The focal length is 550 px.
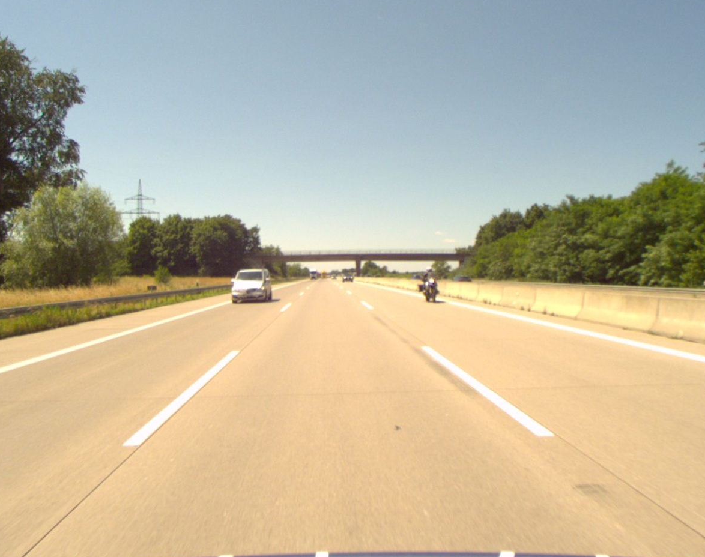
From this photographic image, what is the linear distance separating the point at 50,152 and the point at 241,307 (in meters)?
32.9

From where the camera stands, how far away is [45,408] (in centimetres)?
690

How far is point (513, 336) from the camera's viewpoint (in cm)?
1314

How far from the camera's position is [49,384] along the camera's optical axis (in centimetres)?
839

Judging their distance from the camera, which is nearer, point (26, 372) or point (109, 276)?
point (26, 372)

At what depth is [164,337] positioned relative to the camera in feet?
47.4

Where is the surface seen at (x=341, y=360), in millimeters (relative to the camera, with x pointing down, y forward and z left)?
(1534, 10186, 266)

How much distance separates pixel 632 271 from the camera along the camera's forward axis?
57104 millimetres

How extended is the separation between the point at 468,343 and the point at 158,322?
11.8 meters

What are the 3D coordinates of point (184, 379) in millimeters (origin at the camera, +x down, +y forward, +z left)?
(1625, 8583, 2726)

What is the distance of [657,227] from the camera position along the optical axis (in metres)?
54.8

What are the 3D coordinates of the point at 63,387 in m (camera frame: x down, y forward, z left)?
(1.67, 8.11, 4.46)

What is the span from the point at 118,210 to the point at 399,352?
1406 inches

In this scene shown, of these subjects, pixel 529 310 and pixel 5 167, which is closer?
pixel 529 310

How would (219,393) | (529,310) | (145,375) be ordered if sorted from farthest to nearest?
(529,310) → (145,375) → (219,393)

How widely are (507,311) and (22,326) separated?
624 inches

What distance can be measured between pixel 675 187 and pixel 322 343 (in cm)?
5415

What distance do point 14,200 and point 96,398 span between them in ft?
157

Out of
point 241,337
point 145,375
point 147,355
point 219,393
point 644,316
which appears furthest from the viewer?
point 241,337

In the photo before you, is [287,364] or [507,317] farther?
[507,317]

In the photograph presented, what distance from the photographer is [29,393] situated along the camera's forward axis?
772 centimetres

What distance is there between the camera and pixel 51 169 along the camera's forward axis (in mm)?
48067

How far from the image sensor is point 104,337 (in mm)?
14991
